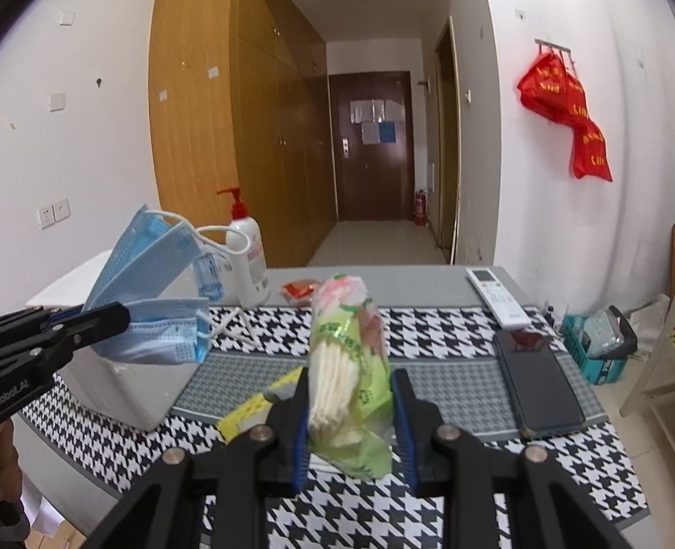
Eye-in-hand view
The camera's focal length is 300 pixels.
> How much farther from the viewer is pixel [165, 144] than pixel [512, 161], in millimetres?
330 millimeters
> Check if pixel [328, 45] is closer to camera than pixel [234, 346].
nope
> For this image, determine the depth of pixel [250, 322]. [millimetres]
443 millimeters
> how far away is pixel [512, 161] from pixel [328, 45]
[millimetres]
3335 millimeters
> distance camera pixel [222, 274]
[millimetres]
624 millimeters
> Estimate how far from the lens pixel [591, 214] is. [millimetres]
1052 millimeters
